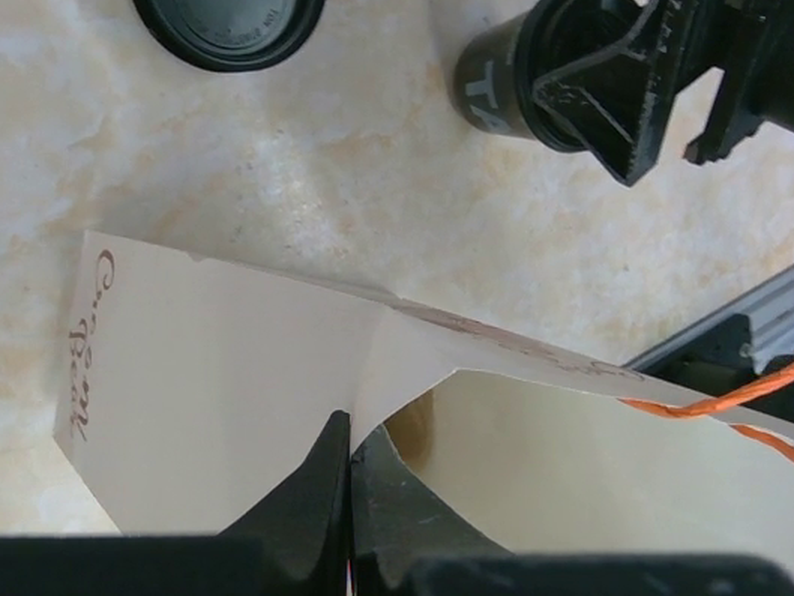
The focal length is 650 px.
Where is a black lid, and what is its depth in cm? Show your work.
Location: (233, 26)
Opposite edges: (147, 26), (314, 26)
Span in pixels = 314 - 147 = 167 px
Real span: about 8.3 cm
Depth = focal length * real span / span in pixels = 650 * 8.3 / 167 = 32.3 cm
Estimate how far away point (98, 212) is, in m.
0.36
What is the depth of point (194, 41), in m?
0.32
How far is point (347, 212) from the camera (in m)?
0.42
